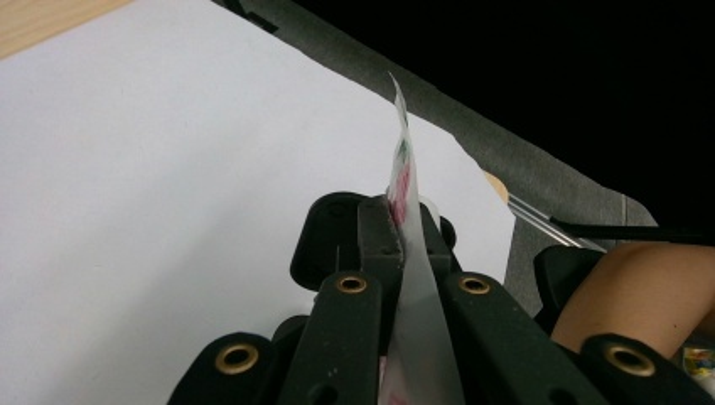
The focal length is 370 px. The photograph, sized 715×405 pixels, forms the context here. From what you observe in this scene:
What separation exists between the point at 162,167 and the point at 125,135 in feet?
0.154

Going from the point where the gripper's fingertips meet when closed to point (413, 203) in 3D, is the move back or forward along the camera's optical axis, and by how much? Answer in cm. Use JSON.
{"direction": "back", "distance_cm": 2.3}

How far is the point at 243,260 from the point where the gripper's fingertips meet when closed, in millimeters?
214

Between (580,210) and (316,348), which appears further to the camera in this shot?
(580,210)

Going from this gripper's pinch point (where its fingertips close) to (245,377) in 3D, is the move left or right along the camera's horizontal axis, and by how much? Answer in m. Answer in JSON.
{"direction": "left", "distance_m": 0.026}

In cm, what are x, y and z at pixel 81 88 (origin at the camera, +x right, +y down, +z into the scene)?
(-25.6, -10.6, 33.7)

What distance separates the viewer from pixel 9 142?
0.956 feet

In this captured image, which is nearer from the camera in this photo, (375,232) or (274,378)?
(274,378)

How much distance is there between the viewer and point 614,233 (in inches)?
45.76

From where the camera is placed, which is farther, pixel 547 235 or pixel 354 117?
pixel 547 235

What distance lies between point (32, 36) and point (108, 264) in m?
0.289

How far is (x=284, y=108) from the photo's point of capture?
399 millimetres

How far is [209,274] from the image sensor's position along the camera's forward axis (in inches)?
11.19

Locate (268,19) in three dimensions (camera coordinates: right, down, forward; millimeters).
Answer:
(-371, -767, 1525)

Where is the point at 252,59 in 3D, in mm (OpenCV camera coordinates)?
(-123, -166, 424)

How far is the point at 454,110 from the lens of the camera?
157.7 centimetres

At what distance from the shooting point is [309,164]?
36.9 cm

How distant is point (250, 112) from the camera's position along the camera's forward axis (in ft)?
1.254

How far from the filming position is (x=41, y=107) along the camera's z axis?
31.6 cm

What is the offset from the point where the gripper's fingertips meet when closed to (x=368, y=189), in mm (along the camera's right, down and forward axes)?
(1, -21, 261)

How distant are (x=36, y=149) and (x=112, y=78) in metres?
0.099

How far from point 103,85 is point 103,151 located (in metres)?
0.080

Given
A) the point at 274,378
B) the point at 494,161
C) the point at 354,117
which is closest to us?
the point at 274,378

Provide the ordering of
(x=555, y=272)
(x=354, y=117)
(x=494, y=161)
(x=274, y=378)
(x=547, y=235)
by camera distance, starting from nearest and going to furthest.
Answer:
(x=274, y=378), (x=555, y=272), (x=354, y=117), (x=547, y=235), (x=494, y=161)

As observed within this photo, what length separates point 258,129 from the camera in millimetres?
374

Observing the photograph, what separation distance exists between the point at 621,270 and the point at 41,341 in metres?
0.452

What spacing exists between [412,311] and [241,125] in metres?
0.336
